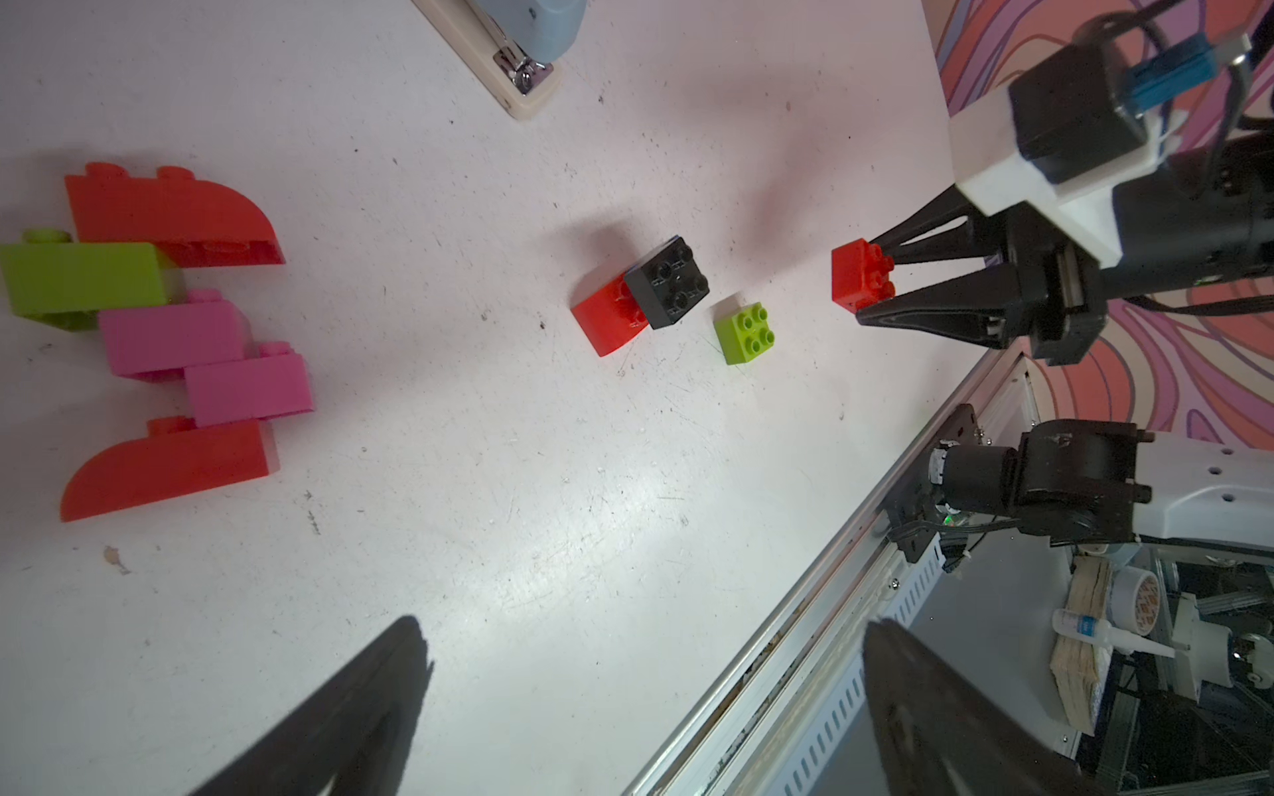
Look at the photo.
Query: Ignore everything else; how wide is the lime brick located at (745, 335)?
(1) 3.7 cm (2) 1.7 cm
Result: 1
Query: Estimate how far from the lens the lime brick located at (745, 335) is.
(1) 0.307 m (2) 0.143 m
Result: 1
